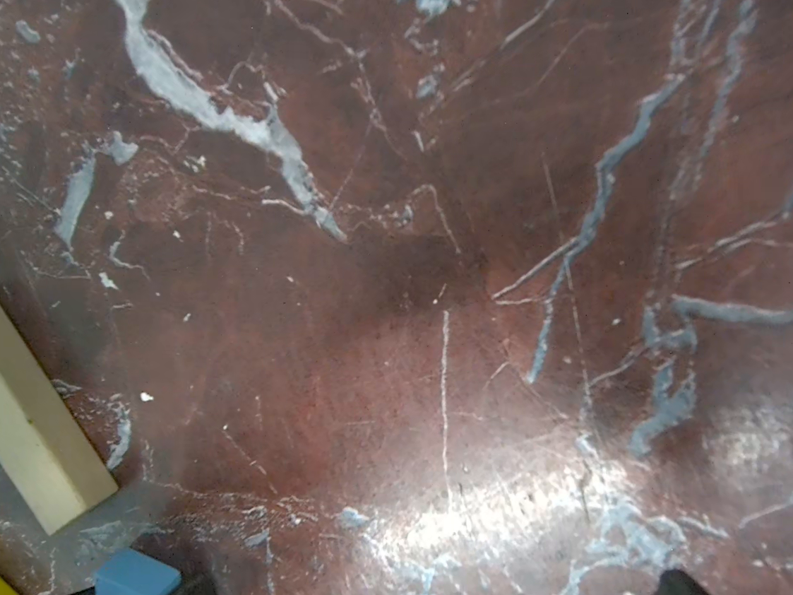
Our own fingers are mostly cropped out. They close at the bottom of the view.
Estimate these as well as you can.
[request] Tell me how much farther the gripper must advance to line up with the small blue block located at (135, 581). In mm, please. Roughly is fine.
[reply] 59
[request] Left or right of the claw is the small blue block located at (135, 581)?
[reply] left
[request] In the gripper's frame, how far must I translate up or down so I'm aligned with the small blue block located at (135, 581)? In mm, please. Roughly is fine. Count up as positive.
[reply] -77
